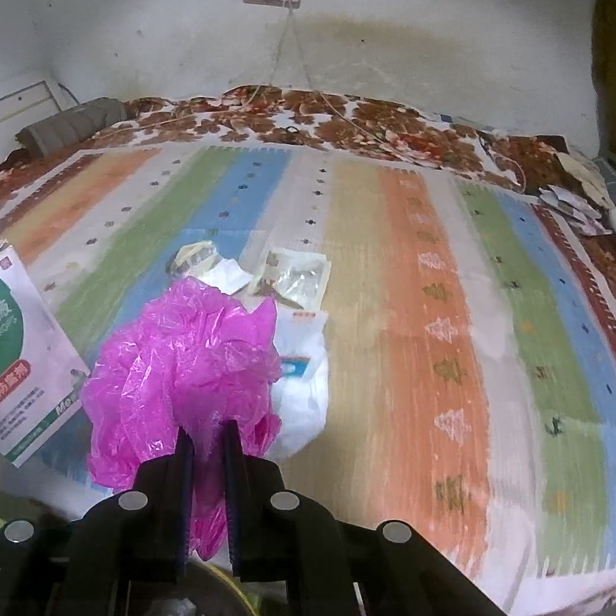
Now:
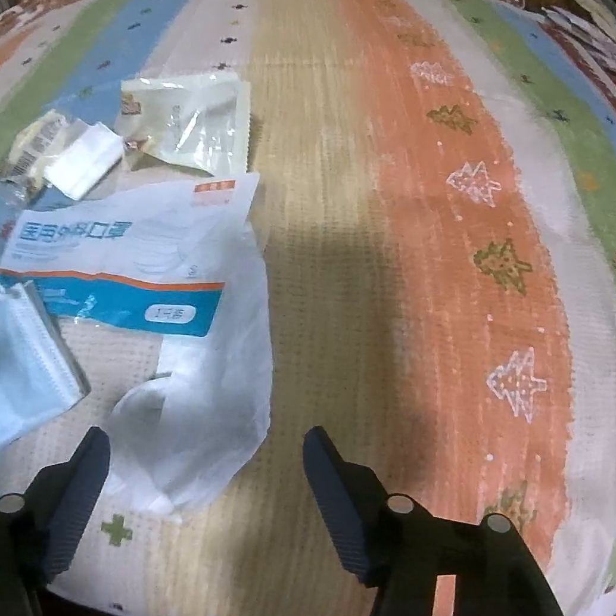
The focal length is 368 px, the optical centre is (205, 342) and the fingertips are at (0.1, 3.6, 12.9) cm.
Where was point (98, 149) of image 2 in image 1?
[231, 276]
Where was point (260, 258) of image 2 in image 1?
[325, 353]
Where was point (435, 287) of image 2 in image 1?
[410, 378]
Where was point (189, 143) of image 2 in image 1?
[295, 289]
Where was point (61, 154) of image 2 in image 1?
[208, 270]
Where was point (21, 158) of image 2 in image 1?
[182, 264]
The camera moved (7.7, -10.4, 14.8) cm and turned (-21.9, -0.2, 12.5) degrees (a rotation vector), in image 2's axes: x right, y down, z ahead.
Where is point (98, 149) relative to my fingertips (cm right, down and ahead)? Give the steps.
Match in image 1: (231, 276)
Lens distortion: too large to triangulate
Estimated depth ≈ 23.8 cm
Right of the camera ≈ -8.0 cm
Down from the camera ≈ -14.4 cm
Offset = (right, down, depth) - fingertips = (-8.0, -14.4, 23.8) - (0.1, 3.6, 12.9) = (-8.1, -18.0, 10.9) cm
Is that point where the fingertips would close? no
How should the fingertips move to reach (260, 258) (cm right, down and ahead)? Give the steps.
Match in image 1: (325, 353)
Lens distortion: small
With the camera's turn undone = (325, 353) rotated by (21.9, 0.2, -12.5) degrees = (319, 178)
Parallax in y = 178 - 258 = -80 px
Pixels from centre = 178 - 342 = -164 px
Depth = (focal length × move down - pixels from centre × move ahead) / parallax = (368 × (-10.4) - (-164) × 14.8) / (-80) = (-3827.2 - (-2427.2)) / (-80) = -1400 / (-80) = 17.5 cm
Right of the camera = (x - centre x) × depth / focal length = (260 - 205) × 17.5 / 368 = 2.6 cm
Down from the camera = (y - centre y) × depth / focal length = (258 - 342) × 17.5 / 368 = -4.0 cm
Offset = (right, down, depth) - fingertips = (2.6, -4.0, 17.5) - (0.1, 3.6, 12.9) = (2.5, -7.6, 4.6) cm
Is that point where the fingertips would close? no
